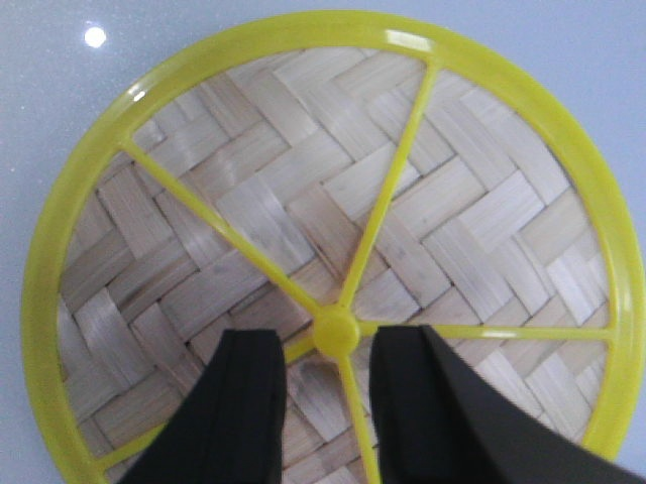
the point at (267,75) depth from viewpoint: 0.176 metres
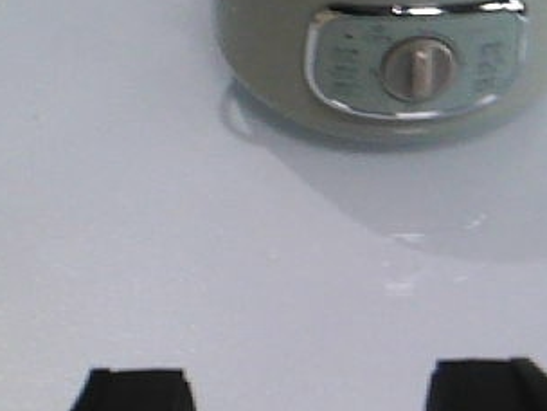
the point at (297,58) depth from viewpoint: 0.502 metres
